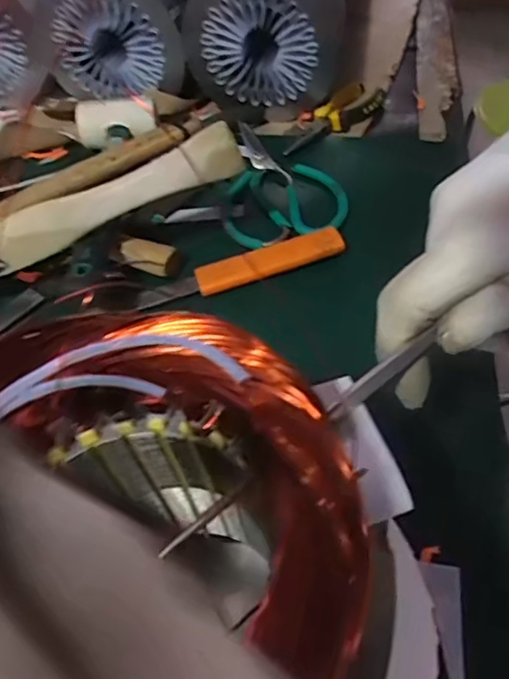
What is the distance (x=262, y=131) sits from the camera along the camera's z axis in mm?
606

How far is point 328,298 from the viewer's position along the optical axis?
434 mm

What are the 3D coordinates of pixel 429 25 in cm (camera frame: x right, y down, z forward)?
(25.5, -45.8, 74.4)

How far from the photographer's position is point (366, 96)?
620 millimetres

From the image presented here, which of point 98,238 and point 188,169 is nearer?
point 188,169

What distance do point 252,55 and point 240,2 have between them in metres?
0.054

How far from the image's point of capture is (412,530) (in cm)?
52.1

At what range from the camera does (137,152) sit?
45.8 cm

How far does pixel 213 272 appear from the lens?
43.7cm

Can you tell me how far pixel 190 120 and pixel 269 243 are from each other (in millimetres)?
124

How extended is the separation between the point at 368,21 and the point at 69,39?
446 millimetres

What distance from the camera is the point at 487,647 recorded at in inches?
18.68

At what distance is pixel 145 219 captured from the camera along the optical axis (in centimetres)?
48.9

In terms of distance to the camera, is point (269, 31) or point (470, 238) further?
point (269, 31)

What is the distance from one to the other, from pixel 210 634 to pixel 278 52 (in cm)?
57.5

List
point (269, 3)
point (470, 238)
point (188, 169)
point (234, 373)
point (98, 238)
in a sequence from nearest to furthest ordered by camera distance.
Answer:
point (234, 373) < point (470, 238) < point (188, 169) < point (98, 238) < point (269, 3)

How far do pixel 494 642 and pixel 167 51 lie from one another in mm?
633

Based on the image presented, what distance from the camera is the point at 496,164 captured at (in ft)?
0.655

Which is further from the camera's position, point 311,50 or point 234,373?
point 311,50

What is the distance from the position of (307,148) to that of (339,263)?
6.48 inches

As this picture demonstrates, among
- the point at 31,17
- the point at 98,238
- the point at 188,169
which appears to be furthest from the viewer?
the point at 31,17

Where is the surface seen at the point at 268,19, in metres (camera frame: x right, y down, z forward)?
(0.014, -0.317, 0.520)

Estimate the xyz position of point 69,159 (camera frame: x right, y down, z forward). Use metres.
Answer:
(-0.197, -0.198, 0.608)
